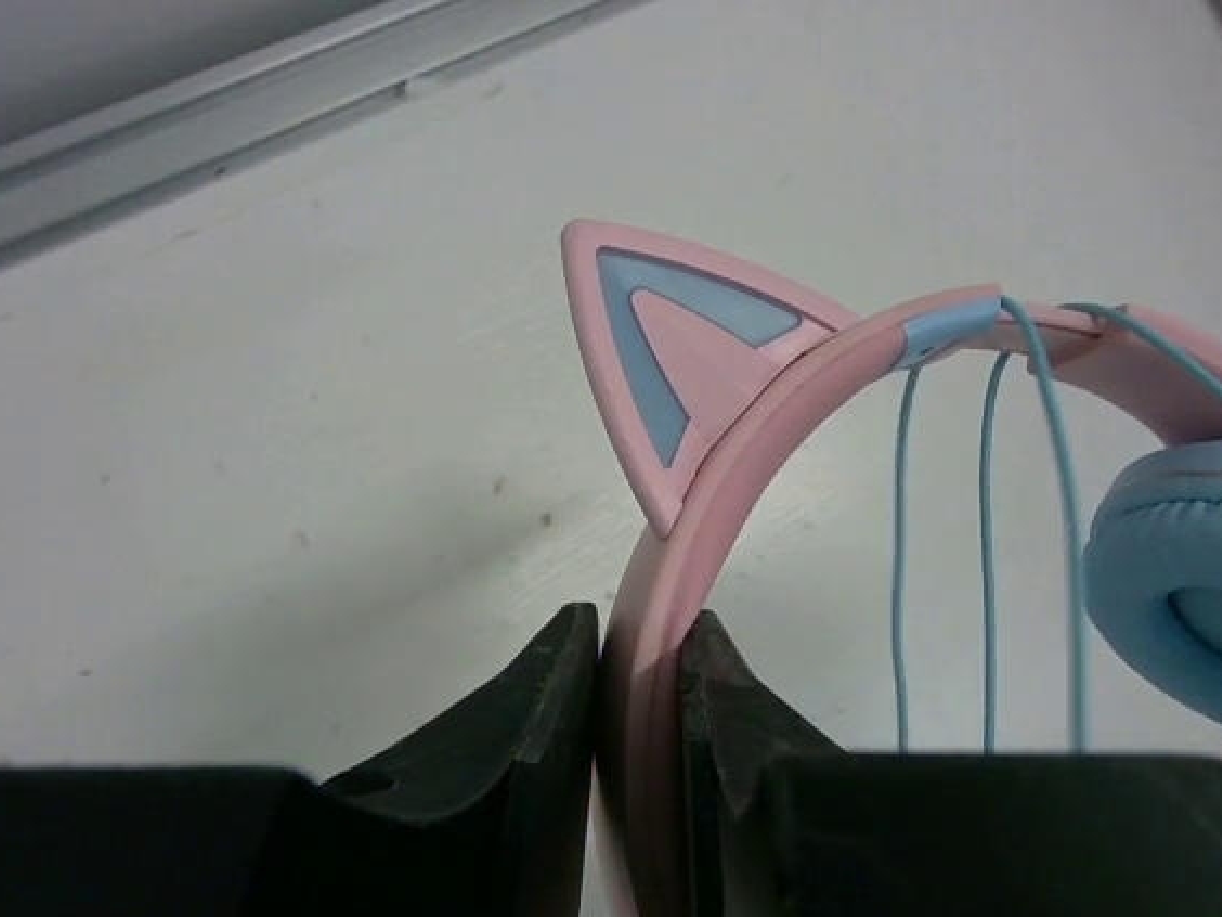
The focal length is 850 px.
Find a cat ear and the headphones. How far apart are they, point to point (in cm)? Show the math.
Cat ear: pixel (687, 330), depth ≈ 13.5 cm
Headphones: pixel (1220, 551), depth ≈ 17.1 cm
Difference in the image plane ≈ 11.6 cm
Depth difference = 17.1 − 13.5 = 3.6 cm
Total distance = √(difference in the image plane² + depth difference²) = √(11.6² + 3.6²) = 12.1 cm
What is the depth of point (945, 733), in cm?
43.2
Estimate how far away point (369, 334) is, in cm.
38.6
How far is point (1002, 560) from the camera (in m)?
0.450
